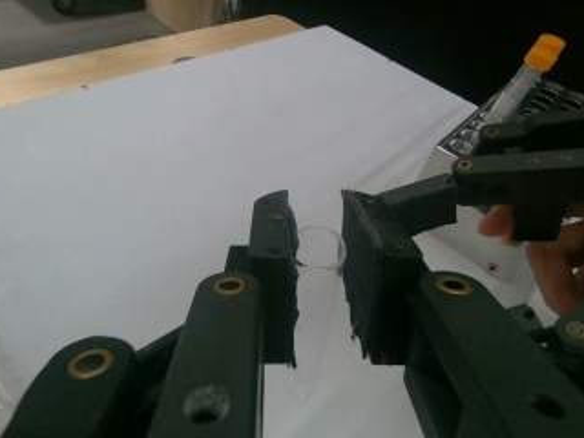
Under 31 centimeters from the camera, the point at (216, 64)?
no
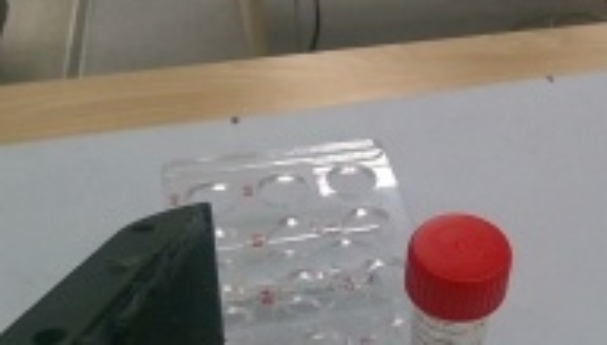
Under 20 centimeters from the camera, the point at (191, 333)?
yes
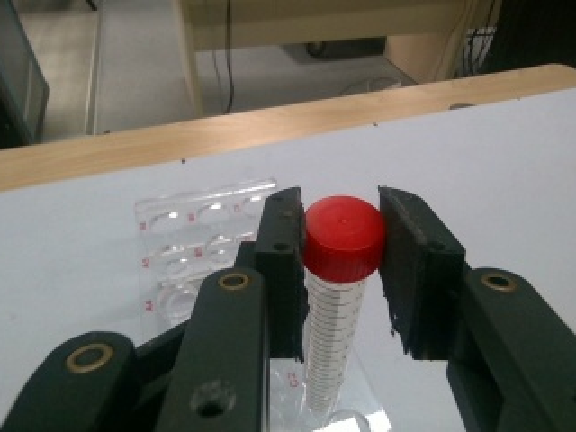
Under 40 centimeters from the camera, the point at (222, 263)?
yes
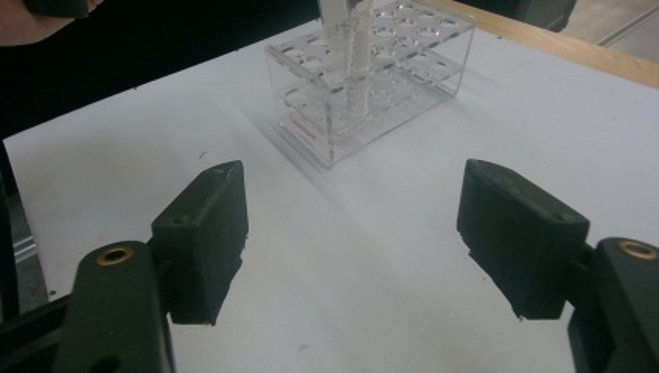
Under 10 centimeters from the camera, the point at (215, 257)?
yes
